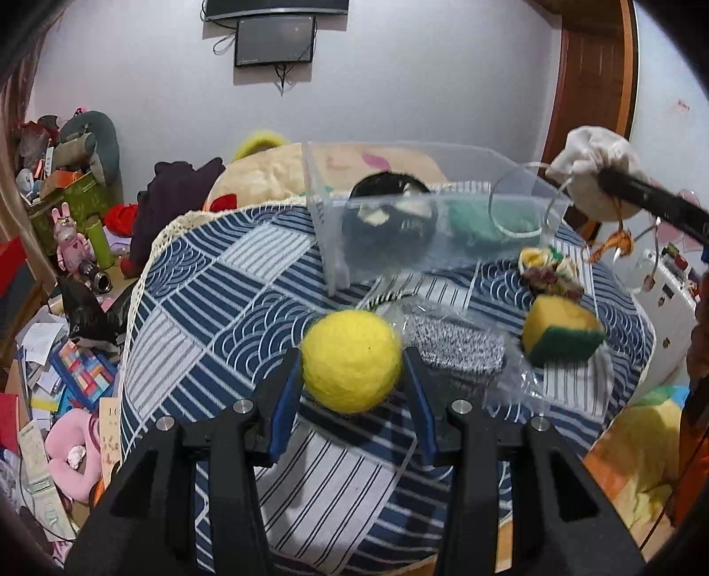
- Which is the more distant of the yellow felt ball located at [352, 361] and the yellow-and-green sponge located at [561, 337]?
= yellow-and-green sponge
- ok so the point at [262, 310] and the point at [230, 172], which one is further away from the camera in this shot
= point at [230, 172]
- distance from camera to the point at [548, 101]? Measure in inches. Just the number.
= 54.8
- Estimate how far from the lens the blue patchwork tablecloth located at [213, 319] is. Measure in inches. Just the number.
= 7.3
- Estimate the extra distance from the camera to the point at [183, 378] compared with the point at [342, 394]. Measure in inches. Just the number.
= 2.0
- between the point at [216, 208] and the point at [399, 104] which is further from camera
= point at [399, 104]
- Checking: how far is the blue patchwork tablecloth located at [213, 319] from the point at [262, 310]? Measure in inches. Just the number.
= 1.6
